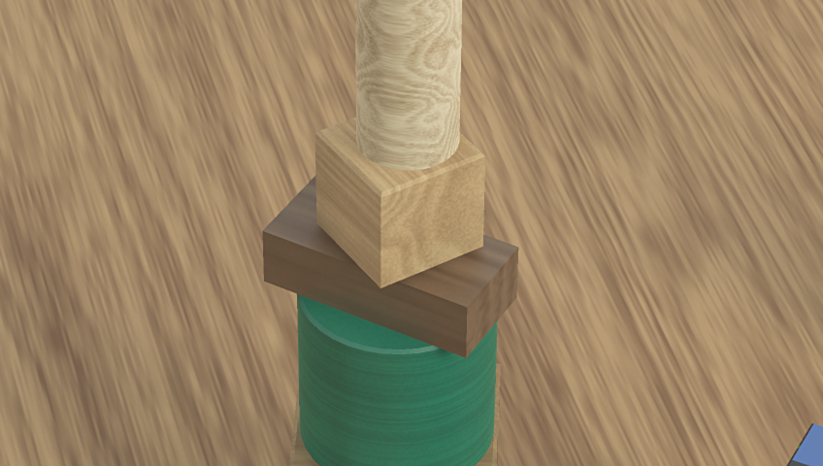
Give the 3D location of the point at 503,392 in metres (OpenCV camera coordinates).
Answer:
(0.030, 0.052, 1.069)

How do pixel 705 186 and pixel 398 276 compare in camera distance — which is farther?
pixel 705 186

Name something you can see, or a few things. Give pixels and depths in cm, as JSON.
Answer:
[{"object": "block", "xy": [398, 206], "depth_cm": 88.6}]

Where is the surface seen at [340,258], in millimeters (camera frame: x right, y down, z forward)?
(-20, 7, 912)

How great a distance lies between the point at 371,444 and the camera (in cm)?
93.4

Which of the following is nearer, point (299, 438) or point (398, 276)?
point (398, 276)

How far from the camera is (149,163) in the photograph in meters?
1.161

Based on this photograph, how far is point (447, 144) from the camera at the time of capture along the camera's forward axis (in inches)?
35.00

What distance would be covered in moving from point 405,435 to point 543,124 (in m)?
0.272

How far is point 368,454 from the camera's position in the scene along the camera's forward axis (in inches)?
36.88

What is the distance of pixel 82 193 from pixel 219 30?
0.351 ft

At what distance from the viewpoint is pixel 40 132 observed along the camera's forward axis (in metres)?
1.174

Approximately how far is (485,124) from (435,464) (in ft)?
0.859

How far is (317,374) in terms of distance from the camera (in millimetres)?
930

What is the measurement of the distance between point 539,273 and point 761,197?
89 mm

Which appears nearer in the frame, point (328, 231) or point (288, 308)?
point (328, 231)

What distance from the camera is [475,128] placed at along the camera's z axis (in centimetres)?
117.8

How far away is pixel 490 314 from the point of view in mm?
914
